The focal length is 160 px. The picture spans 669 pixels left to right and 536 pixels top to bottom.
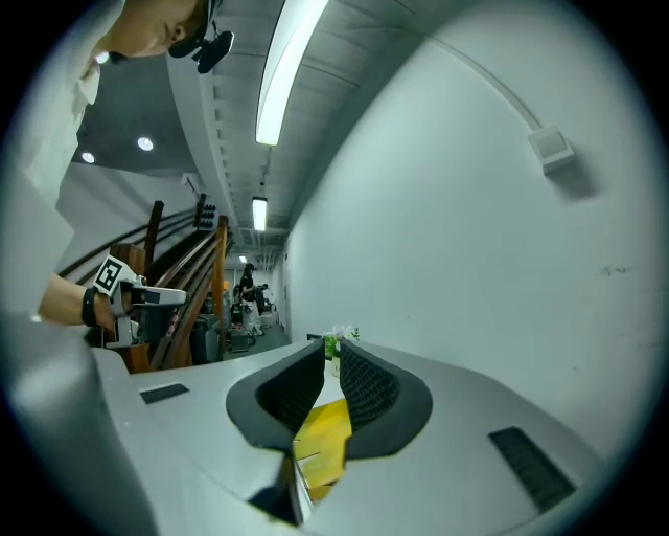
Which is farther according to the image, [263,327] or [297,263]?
[263,327]

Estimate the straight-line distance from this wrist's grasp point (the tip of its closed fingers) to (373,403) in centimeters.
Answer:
5.2

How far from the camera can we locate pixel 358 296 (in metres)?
0.84

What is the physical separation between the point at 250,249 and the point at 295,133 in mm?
3023

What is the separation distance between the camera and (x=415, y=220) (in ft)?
1.70

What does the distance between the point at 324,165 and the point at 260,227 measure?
177.1 centimetres

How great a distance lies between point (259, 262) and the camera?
3.73 metres

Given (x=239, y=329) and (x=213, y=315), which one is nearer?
(x=213, y=315)

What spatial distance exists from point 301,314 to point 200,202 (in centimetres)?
448.1

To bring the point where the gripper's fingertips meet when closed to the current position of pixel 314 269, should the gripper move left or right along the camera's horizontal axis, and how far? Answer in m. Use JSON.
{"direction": "left", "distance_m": 0.199}

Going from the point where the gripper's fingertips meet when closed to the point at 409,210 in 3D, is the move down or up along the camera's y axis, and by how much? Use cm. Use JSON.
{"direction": "up", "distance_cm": 25.8}

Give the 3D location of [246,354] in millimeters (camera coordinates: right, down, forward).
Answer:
(-1449, 1444, 2178)

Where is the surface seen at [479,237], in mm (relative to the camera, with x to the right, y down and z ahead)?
(375, -74, 323)

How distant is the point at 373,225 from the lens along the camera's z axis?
73.5 cm

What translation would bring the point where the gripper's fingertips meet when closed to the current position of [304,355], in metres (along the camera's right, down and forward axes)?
(-0.011, -0.001, -0.023)

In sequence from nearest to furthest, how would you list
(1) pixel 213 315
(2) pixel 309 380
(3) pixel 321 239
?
(2) pixel 309 380 → (3) pixel 321 239 → (1) pixel 213 315

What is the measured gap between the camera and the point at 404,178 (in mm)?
553

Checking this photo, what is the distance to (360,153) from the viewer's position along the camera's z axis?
2.718 ft

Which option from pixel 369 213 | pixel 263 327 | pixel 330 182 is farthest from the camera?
pixel 263 327

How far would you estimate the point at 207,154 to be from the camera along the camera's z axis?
3.564 ft

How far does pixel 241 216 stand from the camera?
2.78 metres

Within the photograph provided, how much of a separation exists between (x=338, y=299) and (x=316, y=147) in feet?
5.12

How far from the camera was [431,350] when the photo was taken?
433 mm

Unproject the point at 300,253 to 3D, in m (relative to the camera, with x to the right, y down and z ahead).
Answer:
(-0.460, -0.157, 2.062)

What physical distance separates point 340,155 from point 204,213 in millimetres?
4577

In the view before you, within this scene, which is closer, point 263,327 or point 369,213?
point 369,213

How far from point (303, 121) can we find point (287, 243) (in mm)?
2125
